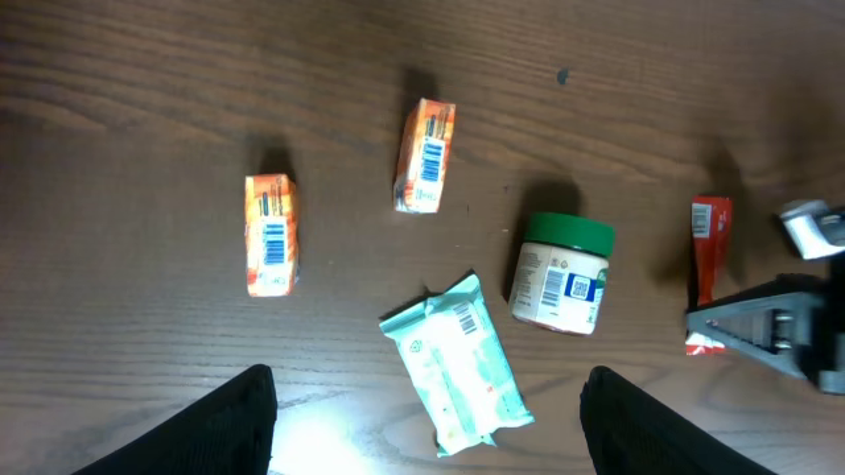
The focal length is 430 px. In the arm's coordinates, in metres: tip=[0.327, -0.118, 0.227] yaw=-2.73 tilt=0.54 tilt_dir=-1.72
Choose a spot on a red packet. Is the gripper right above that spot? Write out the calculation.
Red packet: at (710, 209)
Going straight down, the gripper lands at: (327, 279)
Error right in the image ≈ 0.358 m
Error up in the image ≈ 0.060 m
Image right, in the arm's axes = (cos(yaw), sin(yaw)) = (cos(-2.73), sin(-2.73)) = (-0.916, -0.400)
Image up, in the arm's axes = (-sin(yaw), cos(yaw)) = (0.400, -0.916)
Move = error right × image right + error up × image up = 0.358 × (-0.916, -0.400) + 0.060 × (0.400, -0.916) = (-0.304, -0.198) m
Goal = tip + move = (0.327, -0.118) + (-0.304, -0.198) = (0.023, -0.316) m
Length of the move = √((-0.304)² + (-0.198)²) = 0.363 m
Lined up (within 0.02 m)? 0.363 ≥ 0.02, so no
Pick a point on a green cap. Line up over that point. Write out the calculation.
Green cap: at (559, 230)
Going straight down, the gripper lands at: (327, 279)
Error right in the image ≈ 0.159 m
Error up in the image ≈ 0.037 m
Image right, in the arm's axes = (cos(yaw), sin(yaw)) = (cos(-2.73), sin(-2.73)) = (-0.916, -0.400)
Image up, in the arm's axes = (-sin(yaw), cos(yaw)) = (0.400, -0.916)
Move = error right × image right + error up × image up = 0.159 × (-0.916, -0.400) + 0.037 × (0.400, -0.916) = (-0.131, -0.097) m
Goal = tip + move = (0.327, -0.118) + (-0.131, -0.097) = (0.196, -0.215) m
Length of the move = √((-0.131)² + (-0.097)²) = 0.163 m
Lined up already (within 0.02 m)? 0.163 ≥ 0.02, so no
